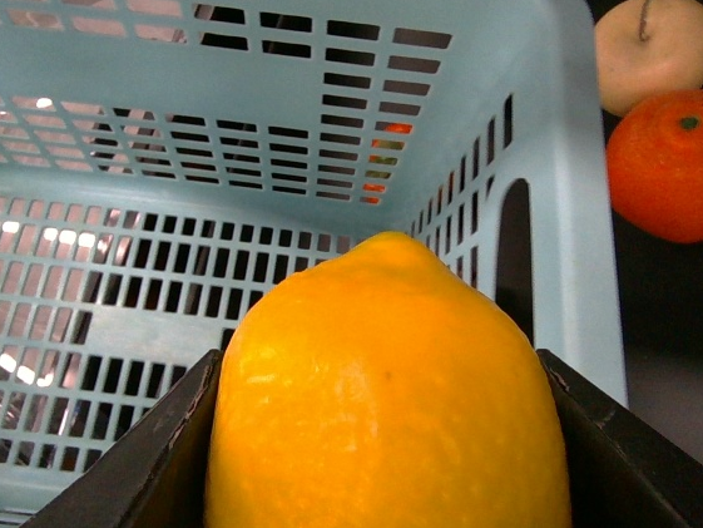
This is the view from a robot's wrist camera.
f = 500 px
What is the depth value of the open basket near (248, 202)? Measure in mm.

346

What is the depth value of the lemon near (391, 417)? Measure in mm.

66

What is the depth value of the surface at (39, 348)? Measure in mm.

313

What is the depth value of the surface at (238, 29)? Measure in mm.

217

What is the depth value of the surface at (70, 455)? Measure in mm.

306

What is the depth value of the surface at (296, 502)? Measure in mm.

65

